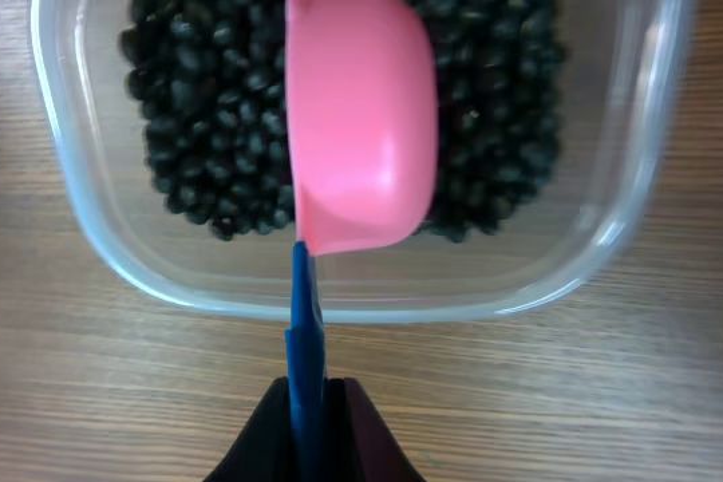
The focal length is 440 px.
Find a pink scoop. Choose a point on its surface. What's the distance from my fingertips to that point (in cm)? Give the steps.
Where the fingertips would meet: pixel (317, 399), depth ≈ 9.5 cm
Pink scoop: pixel (362, 121), depth ≈ 12.3 cm
Ahead = object depth - fingertip depth = 12.3 - 9.5 = 2.8 cm
Right of the fingertips ≈ 1.3 cm
Down from the fingertips ≈ -6.9 cm
Straight-line distance = sqrt(ahead^2 + right^2 + down^2) = sqrt(2.8^2 + 1.3^2 + (-6.9)^2) = 7.6 cm
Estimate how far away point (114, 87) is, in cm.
19.1
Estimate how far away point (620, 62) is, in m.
0.161
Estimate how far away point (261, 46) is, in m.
0.130
